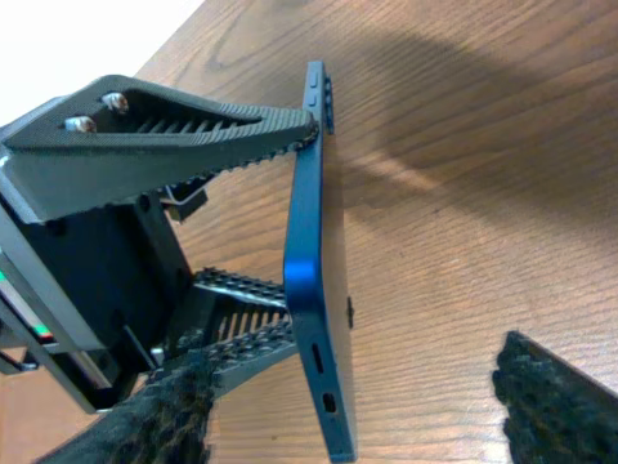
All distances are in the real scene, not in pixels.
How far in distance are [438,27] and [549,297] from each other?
0.203 meters

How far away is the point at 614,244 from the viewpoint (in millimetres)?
206

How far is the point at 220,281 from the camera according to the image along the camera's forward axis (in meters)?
0.196

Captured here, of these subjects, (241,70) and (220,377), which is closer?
(220,377)

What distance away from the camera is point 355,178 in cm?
32.3

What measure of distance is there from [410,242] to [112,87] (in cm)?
20.6

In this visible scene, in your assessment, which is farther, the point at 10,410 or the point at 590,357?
the point at 10,410

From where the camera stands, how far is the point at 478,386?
0.240 m

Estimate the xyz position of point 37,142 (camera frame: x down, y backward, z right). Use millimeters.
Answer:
(-21, -102, -63)

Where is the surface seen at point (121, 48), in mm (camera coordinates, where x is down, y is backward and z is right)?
(-238, -557, -242)

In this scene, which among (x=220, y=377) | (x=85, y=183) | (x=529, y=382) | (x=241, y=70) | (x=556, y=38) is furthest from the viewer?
(x=241, y=70)

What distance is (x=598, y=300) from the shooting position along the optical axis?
0.207m

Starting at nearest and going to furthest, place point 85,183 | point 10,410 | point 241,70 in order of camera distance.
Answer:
point 85,183, point 241,70, point 10,410

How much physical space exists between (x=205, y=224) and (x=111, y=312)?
0.973ft

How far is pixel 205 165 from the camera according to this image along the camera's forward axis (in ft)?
0.374

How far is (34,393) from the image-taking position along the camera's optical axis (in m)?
0.644

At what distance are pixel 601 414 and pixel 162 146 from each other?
0.107m

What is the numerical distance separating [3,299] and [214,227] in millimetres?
304

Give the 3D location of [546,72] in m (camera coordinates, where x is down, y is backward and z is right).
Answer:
(-0.097, -0.241, 0.144)

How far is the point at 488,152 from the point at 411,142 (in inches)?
2.26

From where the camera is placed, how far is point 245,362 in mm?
159

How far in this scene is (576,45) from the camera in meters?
0.233

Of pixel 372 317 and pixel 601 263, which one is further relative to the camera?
pixel 372 317
